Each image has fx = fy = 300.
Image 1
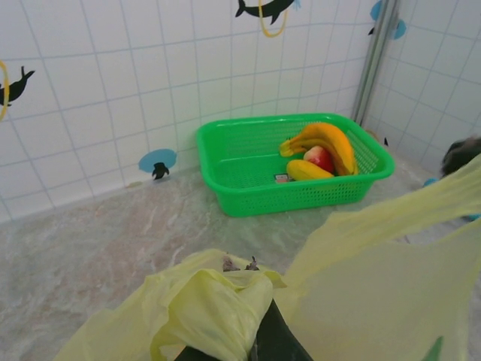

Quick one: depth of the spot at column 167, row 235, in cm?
roughly 54.2 cm
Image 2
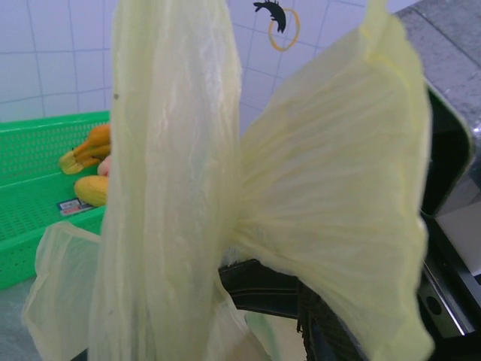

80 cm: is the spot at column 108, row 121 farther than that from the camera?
nope
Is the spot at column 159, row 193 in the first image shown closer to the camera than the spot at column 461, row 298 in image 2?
nope
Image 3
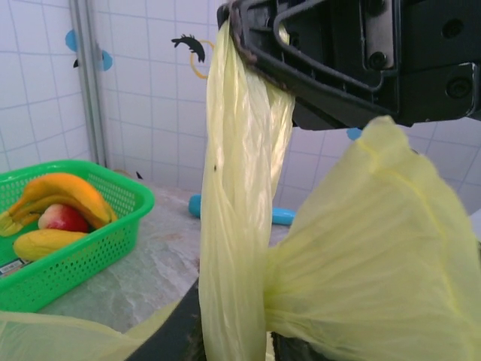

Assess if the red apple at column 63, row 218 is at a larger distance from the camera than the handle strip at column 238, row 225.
yep
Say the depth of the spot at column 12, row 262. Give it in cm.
roughly 44.6 cm
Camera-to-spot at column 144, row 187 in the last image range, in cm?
roughly 50.8 cm
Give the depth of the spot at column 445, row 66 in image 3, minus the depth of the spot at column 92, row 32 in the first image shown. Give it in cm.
-37.5 cm
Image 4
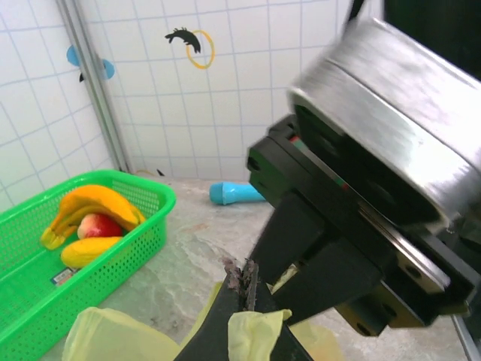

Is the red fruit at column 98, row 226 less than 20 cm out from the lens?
nope
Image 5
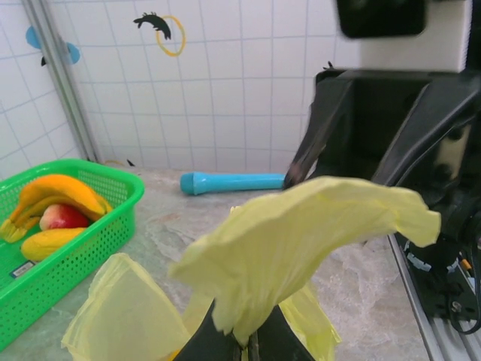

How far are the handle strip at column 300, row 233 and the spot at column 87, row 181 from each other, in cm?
roughly 59.2 cm
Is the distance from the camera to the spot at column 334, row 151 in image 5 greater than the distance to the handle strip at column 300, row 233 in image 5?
yep
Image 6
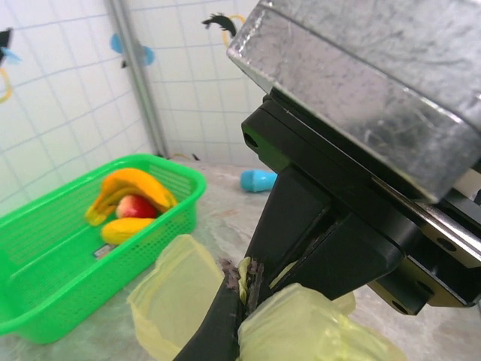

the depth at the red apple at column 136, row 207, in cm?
roughly 57.4 cm
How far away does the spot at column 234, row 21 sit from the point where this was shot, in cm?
roughly 63.9 cm
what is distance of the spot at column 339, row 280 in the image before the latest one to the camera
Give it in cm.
roughly 43.1 cm
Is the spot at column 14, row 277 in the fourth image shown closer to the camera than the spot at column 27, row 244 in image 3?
nope
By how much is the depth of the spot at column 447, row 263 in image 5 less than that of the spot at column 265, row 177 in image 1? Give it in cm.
26.2 cm
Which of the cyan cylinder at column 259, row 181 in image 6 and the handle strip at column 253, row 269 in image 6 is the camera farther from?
the cyan cylinder
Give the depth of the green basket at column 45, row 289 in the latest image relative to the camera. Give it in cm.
roughly 48.3 cm
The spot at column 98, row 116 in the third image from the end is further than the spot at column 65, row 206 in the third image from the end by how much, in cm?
roughly 23.2 cm
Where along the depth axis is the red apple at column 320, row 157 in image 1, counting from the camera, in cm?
roughly 66.3 cm
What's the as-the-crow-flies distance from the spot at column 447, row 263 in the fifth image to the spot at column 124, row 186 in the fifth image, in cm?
roughly 52.5 cm
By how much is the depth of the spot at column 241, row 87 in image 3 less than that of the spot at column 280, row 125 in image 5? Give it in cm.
62.0 cm
